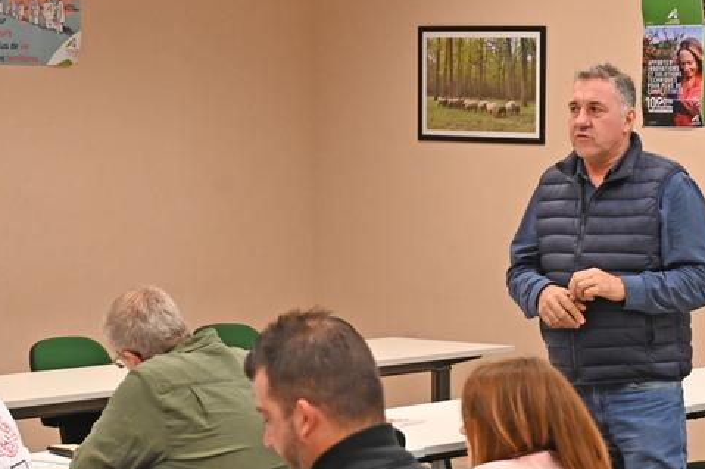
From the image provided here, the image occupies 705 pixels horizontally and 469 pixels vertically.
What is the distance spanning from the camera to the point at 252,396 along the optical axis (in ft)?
13.8

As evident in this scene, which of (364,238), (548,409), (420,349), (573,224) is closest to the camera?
(548,409)

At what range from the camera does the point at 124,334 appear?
4226 mm

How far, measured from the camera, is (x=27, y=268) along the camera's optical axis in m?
7.55

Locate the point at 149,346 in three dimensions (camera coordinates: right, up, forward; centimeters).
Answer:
(-51, -28, 422)

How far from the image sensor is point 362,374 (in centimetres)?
226

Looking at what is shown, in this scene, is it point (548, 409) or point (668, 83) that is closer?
point (548, 409)

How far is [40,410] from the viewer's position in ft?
18.9

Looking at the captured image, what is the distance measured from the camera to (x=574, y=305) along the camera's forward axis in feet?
14.2

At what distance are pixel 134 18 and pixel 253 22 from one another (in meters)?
0.74

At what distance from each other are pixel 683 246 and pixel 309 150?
4516mm

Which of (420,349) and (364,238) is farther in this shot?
(364,238)

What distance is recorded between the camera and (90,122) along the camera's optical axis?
775 cm

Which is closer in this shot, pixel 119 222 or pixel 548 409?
pixel 548 409

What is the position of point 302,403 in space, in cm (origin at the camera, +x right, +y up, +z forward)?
(-7, -23, 224)

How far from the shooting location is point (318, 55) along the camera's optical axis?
8.68m

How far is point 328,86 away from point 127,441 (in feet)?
15.5

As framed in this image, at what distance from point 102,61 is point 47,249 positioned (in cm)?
92

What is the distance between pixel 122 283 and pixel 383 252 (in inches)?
53.4

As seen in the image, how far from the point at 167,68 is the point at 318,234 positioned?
1281mm

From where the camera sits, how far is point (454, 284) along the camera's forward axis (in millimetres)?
8169

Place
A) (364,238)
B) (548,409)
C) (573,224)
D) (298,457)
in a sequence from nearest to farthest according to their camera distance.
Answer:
(298,457) < (548,409) < (573,224) < (364,238)

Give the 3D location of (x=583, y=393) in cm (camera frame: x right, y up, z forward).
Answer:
(62, -43, 443)
